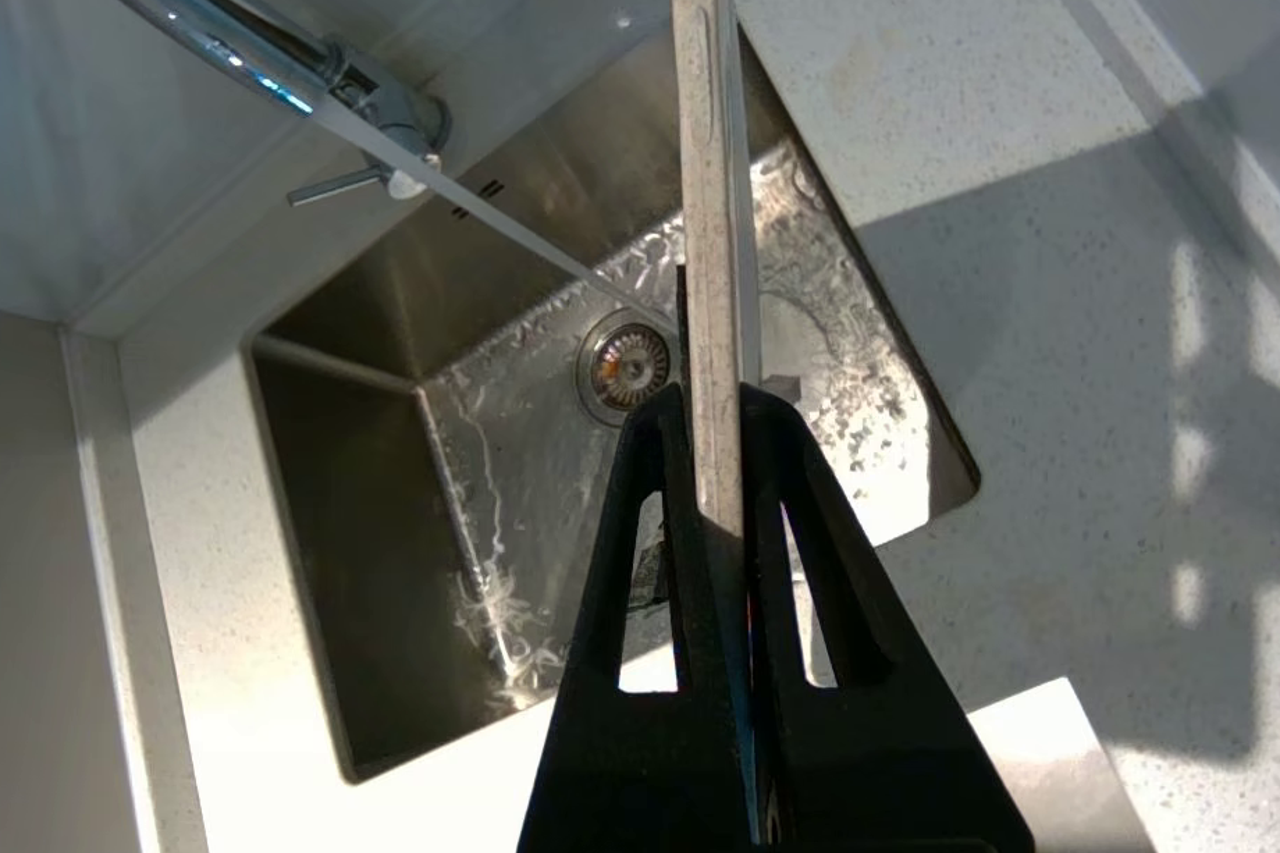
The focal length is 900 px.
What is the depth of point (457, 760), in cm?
60.7
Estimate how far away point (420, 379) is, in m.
1.014
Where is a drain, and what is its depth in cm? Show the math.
Location: (628, 355)
Endpoints: (581, 398), (656, 331)
Span in pixels = √((656 - 581)² + (398 - 331)²) = 101 px
Actual span ≈ 10.8 cm
Depth = focal length · actual span / span in pixels = 900 · 10.8 / 101 = 96.2 cm
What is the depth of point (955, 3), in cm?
56.1
